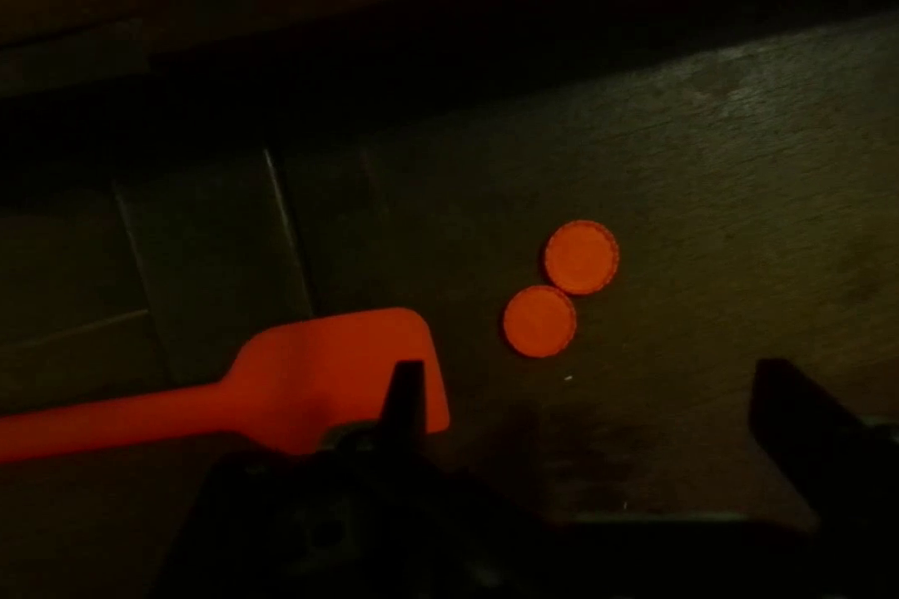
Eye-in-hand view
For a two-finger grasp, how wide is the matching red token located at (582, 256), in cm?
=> approx. 3.2 cm
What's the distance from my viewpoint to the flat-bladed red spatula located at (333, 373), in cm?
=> approx. 26.5 cm
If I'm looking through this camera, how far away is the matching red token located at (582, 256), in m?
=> approx. 0.262 m
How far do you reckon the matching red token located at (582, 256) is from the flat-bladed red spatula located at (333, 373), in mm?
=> approx. 119 mm
